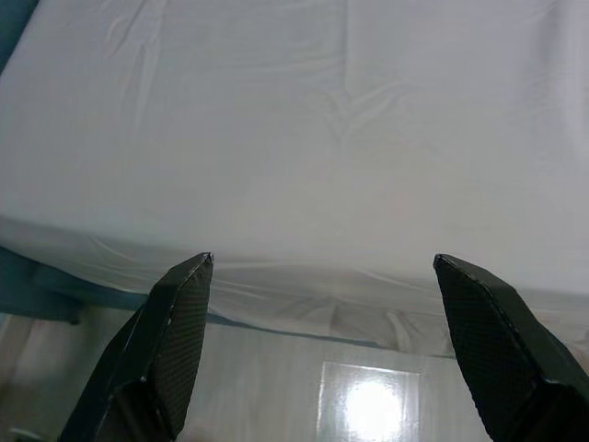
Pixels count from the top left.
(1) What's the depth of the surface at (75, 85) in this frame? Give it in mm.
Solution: 376 millimeters, roughly.
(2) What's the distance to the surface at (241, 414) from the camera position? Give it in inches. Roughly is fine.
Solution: Approximately 25 inches.
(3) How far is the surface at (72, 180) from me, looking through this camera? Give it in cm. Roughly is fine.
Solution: Roughly 33 centimeters from the viewpoint.
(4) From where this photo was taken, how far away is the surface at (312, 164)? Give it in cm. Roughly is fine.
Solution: Its depth is about 33 centimeters.
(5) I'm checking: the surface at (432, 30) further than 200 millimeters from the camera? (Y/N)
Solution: Y
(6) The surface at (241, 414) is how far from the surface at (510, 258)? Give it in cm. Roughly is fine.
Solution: The distance is about 54 centimeters.
